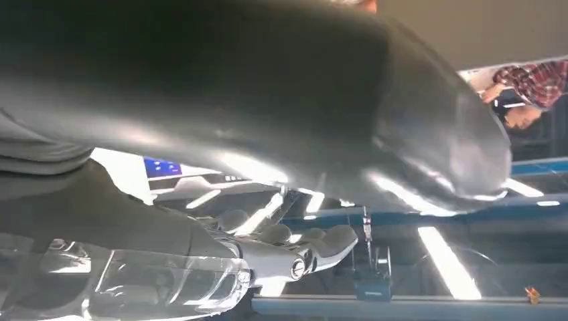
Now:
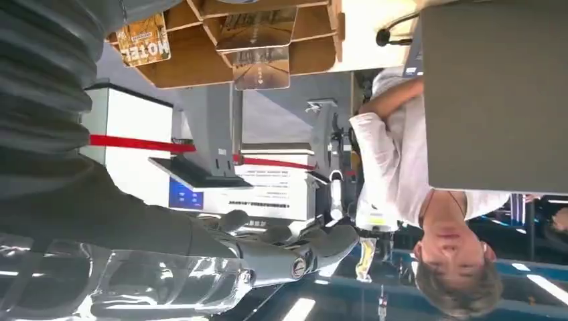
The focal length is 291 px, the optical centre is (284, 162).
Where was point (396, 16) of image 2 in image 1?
out of view
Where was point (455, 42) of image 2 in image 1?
out of view
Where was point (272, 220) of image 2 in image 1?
hidden
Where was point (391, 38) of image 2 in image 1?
out of view
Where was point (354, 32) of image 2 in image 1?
out of view
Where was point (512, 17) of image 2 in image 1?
out of view
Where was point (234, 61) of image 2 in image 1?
out of view
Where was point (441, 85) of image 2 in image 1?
out of view
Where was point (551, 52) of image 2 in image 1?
out of view
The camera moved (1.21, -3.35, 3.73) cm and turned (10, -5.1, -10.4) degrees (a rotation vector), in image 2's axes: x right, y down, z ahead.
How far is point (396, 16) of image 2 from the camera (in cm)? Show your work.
Match in image 1: out of view, so can't triangulate
Depth by eye ~ 41.3 cm
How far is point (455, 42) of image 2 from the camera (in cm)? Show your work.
Match in image 1: out of view, so can't triangulate
Depth by eye ~ 34.3 cm
